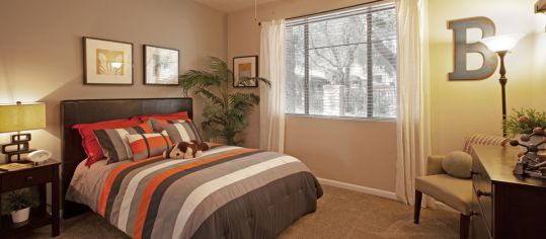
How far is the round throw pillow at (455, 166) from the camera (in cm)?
249.0
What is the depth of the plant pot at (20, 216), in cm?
236.9
